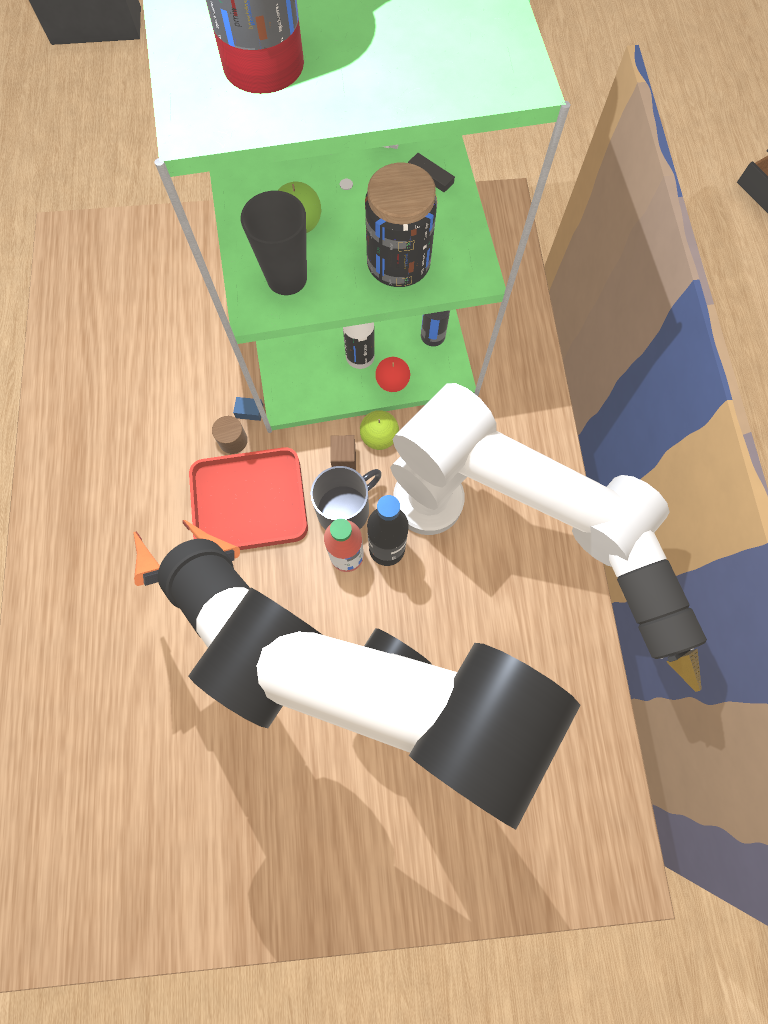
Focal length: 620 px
how far away is the block near x=435, y=170 from the camera in this shot
Measure in millimeters. Return JSON. Answer: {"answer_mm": 872}
Work out how far the tray near x=250, y=498 is from the camera's viewpoint. Measure in millimeters. Return JSON. Answer: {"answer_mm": 1045}
What distance is the jar near x=400, y=223 from the camera at? Measure in millimeters. Return JSON. Answer: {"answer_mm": 718}
I want to know how far the jar near x=400, y=223 is from the cylinder near x=229, y=434. Measure in millimeters. Return JSON. Answer: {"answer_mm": 466}
Report the depth value at the cylinder near x=229, y=434. Measure in millimeters. Return JSON. Answer: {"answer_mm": 1031}
Could you estimate how far the spot at pixel x=290, y=533 is from the camera? Measure in millimeters. Return JSON. Answer: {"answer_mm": 1027}
Say whether the spot at pixel x=276, y=835 sits closer to the lens than the spot at pixel x=327, y=659 does. Return JSON. Answer: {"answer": false}
How far is the spot at pixel x=281, y=539 from me, looking through this camera? Measure in millimeters. Return JSON. Answer: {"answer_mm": 1003}
